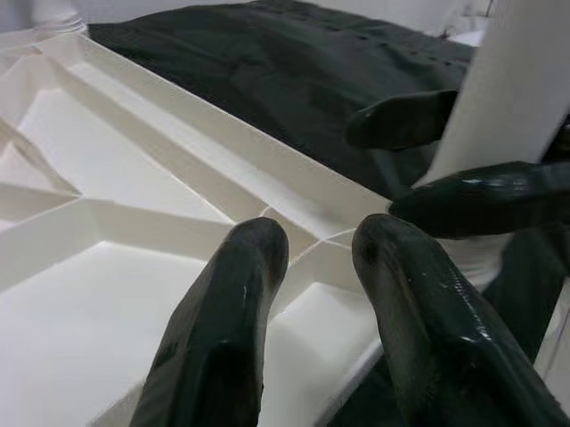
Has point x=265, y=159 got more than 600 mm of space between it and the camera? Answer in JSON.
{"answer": false}
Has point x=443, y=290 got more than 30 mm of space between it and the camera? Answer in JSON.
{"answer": true}
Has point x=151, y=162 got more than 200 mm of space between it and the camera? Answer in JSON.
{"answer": true}
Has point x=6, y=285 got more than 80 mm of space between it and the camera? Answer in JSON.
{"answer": true}
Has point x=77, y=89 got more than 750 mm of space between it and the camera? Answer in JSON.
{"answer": false}
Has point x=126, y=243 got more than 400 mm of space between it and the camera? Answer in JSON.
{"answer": false}
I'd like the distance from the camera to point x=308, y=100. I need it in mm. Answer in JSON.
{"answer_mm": 372}
